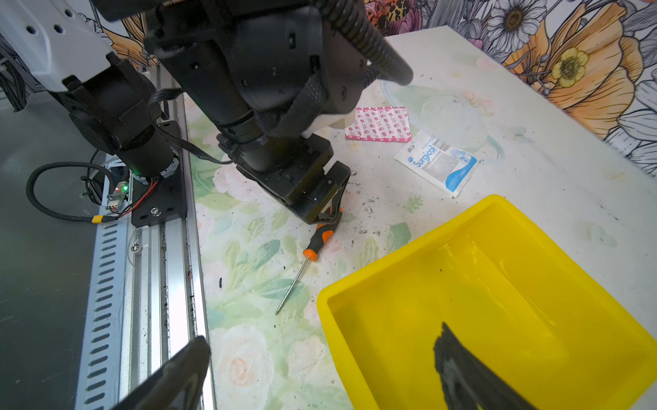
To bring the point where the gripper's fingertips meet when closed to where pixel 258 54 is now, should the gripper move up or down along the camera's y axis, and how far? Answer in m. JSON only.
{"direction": "up", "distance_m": 0.123}

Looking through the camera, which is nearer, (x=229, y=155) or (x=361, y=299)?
(x=229, y=155)

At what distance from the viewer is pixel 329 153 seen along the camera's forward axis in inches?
8.32

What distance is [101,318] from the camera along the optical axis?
10.45 inches

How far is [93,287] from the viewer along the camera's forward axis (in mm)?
282

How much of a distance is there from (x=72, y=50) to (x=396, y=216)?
0.394 meters

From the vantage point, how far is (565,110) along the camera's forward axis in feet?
1.597

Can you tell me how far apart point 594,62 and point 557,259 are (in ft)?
1.524

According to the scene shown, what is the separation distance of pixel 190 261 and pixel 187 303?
53 millimetres

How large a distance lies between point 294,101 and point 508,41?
72.2 centimetres

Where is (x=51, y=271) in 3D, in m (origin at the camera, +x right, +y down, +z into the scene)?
(-0.344, 0.065, 0.289)

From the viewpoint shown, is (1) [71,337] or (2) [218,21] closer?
(2) [218,21]

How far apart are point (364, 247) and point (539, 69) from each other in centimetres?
58.4

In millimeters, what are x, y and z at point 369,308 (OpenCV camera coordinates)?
(56, 103, 270)

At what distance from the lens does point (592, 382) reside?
196 mm

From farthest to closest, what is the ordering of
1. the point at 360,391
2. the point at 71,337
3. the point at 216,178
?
the point at 216,178 > the point at 71,337 > the point at 360,391

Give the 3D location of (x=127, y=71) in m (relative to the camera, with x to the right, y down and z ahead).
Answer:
(-0.217, -0.150, 0.255)

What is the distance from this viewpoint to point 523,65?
536 mm

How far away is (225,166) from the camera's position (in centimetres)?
38.2

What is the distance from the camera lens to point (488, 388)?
0.211 feet

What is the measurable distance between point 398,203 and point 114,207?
418 millimetres

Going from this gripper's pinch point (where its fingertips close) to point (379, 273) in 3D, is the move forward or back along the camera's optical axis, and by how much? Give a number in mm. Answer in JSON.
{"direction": "forward", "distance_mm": 132}

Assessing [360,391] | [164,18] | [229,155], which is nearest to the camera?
[164,18]

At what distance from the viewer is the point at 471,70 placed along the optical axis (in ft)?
1.734

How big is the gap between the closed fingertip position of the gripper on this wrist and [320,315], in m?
0.109

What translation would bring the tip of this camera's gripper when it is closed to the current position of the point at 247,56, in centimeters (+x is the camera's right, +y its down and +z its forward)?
(-3.6, -12.4, 1.9)

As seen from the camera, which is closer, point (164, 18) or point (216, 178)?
point (164, 18)
